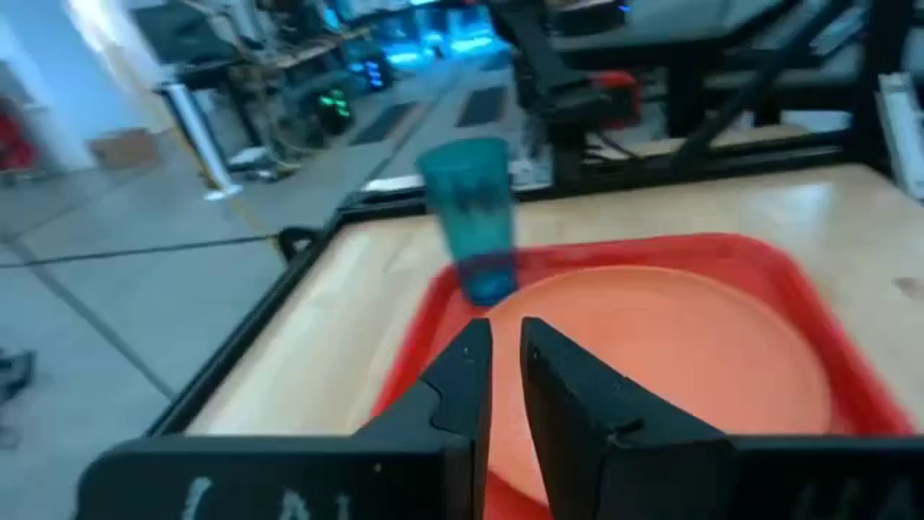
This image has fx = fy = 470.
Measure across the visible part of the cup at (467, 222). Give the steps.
Actual size ≈ 16.6 cm
Edge pixels: (462, 141), (472, 302)
Size in pixels = √((472 − 462)² + (302 − 141)²) = 161 px
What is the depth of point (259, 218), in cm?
342.5
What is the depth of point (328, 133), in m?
5.129
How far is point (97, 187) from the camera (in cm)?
513.8
